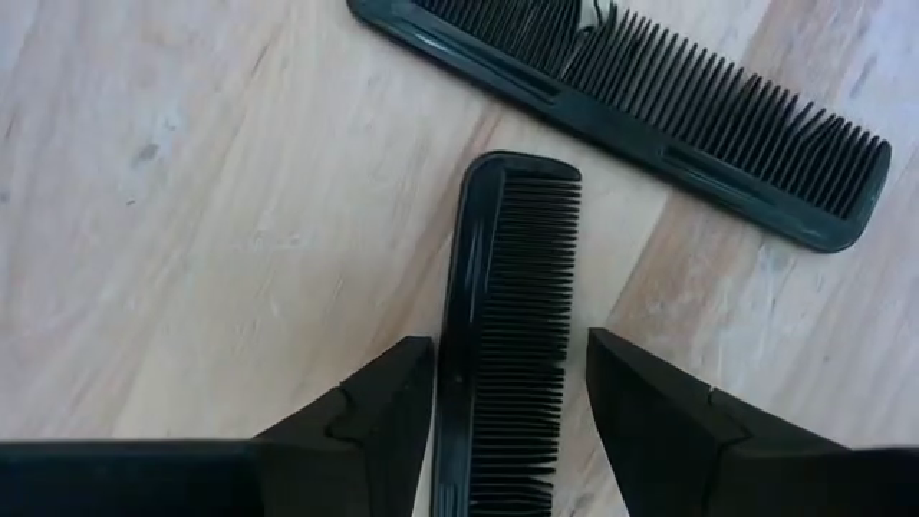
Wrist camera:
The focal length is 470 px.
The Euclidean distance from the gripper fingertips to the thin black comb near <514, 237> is 2.9 centimeters.
